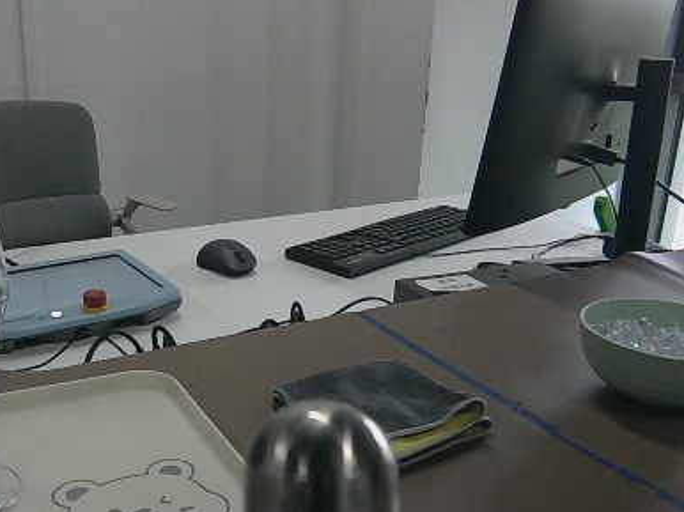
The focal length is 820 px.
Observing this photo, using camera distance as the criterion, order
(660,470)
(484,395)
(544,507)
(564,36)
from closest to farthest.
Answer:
(544,507) < (660,470) < (484,395) < (564,36)

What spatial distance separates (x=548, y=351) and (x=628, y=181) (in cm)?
47.0

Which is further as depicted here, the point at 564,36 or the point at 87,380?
the point at 564,36

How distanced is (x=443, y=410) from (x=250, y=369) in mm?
178

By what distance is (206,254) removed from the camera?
1.304 metres

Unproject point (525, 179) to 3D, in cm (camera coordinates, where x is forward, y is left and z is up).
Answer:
(105.3, -22.5, 9.3)

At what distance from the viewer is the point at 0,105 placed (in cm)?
216.1

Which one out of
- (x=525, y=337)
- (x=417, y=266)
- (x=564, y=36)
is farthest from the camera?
(x=417, y=266)

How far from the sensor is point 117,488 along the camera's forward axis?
509mm

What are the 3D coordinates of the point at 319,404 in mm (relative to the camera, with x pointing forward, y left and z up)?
(113, 3, -20)

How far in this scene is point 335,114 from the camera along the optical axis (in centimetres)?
272.3

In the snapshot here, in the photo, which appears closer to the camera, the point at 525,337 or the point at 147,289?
the point at 525,337

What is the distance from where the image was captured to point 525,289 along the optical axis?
0.939 m

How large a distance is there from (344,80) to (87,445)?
7.295ft

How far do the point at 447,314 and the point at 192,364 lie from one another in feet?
0.927

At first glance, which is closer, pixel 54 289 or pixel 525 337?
pixel 525 337

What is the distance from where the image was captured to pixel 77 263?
3.951 ft

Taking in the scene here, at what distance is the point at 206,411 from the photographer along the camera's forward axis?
0.619 metres

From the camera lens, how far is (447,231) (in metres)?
1.503

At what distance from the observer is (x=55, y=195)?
2265 millimetres

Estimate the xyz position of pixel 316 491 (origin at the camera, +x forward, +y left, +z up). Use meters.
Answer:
(0.102, 0.003, -0.029)

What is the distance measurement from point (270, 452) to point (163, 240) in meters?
1.370

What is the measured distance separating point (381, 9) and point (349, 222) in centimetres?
111.2
